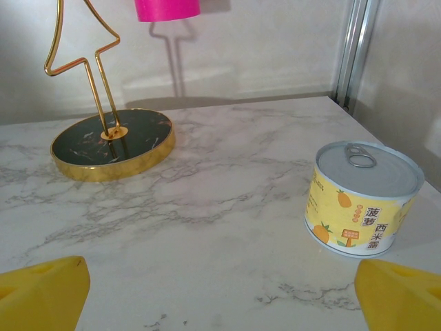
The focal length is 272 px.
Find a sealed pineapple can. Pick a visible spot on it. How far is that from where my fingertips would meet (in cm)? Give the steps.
Where the fingertips would meet: pixel (222, 272), depth ≈ 9.3 cm
Sealed pineapple can: pixel (362, 200), depth ≈ 18.1 cm
Forward = object depth − fingertip depth = 18.1 − 9.3 = 8.8 cm
Right of the fingertips ≈ 9.4 cm
Down from the fingertips ≈ -1.4 cm
Total distance = √(forward² + right² + down²) = √(8.8² + 9.4² + (-1.4)²) = 13.0 cm
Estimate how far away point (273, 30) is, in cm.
43.2
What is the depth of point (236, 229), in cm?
23.9
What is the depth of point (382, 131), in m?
0.429
